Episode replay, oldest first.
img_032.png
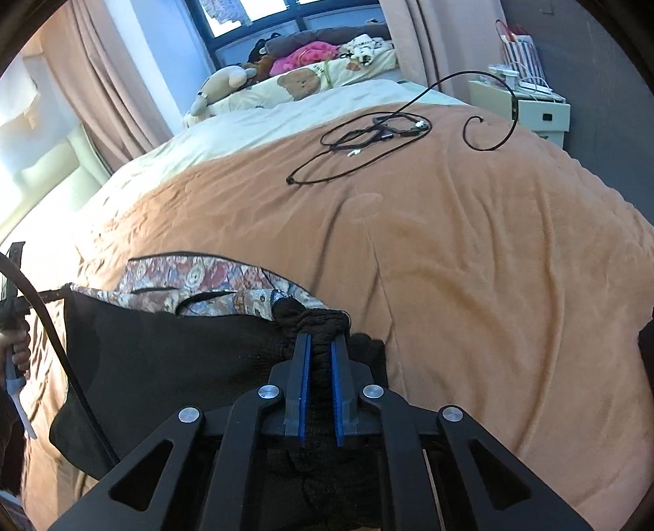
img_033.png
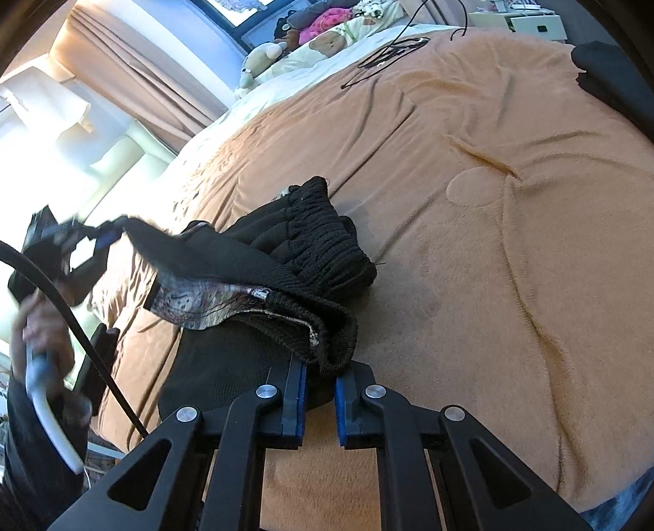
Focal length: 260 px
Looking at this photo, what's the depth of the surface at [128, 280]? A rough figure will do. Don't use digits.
ninety-four centimetres

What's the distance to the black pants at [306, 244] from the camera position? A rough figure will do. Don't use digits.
nineteen centimetres

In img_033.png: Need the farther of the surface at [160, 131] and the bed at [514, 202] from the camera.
the surface at [160, 131]

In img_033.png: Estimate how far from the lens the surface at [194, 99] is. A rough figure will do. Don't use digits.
one hundred thirty-six centimetres

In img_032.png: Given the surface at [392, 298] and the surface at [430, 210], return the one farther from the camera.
the surface at [430, 210]

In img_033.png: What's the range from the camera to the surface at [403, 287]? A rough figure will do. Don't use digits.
twenty-one centimetres

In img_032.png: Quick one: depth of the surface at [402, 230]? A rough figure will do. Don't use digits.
twenty-six centimetres

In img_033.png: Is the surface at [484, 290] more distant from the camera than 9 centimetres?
yes

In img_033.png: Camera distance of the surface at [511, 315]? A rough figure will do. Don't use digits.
fifteen centimetres

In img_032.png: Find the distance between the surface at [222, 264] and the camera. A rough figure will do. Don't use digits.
twenty-five centimetres

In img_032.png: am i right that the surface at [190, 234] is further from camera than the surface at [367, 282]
yes

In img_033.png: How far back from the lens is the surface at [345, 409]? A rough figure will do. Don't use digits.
eight centimetres

